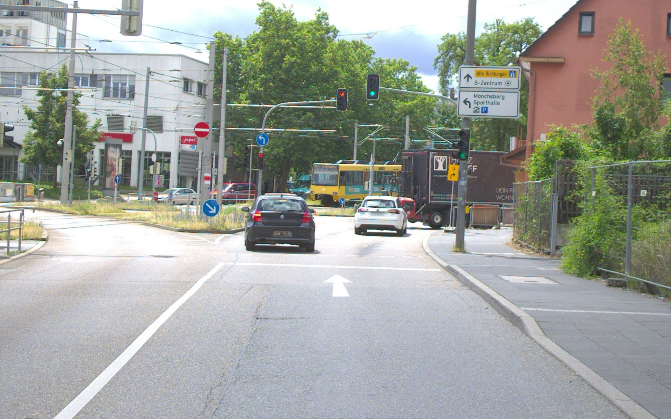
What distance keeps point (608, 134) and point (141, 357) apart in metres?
28.2

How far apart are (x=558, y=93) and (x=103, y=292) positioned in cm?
2956

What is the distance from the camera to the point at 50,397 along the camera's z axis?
8573mm

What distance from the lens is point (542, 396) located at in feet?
29.6

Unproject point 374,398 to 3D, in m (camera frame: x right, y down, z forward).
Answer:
(0.30, 1.42, 8.85)

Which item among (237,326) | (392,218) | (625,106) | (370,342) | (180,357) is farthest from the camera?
(392,218)

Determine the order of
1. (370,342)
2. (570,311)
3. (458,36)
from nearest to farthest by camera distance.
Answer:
(370,342)
(570,311)
(458,36)

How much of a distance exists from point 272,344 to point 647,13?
34.4 metres

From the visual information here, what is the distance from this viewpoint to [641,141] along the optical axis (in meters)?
36.9

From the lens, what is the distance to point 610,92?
43.0 meters

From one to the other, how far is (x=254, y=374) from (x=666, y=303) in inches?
332

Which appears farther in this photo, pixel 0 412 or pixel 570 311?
pixel 570 311

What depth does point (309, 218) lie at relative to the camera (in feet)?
95.9

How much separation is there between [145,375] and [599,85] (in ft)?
117

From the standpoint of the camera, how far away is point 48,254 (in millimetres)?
25512

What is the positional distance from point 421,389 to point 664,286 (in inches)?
361

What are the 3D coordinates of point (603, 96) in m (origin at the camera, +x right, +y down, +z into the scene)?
(9.71, -3.89, 43.13)

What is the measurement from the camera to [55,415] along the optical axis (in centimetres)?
791

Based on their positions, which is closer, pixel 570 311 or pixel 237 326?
pixel 237 326

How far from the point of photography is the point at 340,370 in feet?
33.0

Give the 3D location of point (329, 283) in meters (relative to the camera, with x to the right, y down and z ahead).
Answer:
(-0.06, 1.27, 19.66)

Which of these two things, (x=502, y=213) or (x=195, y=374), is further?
(x=502, y=213)

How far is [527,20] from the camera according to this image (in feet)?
246
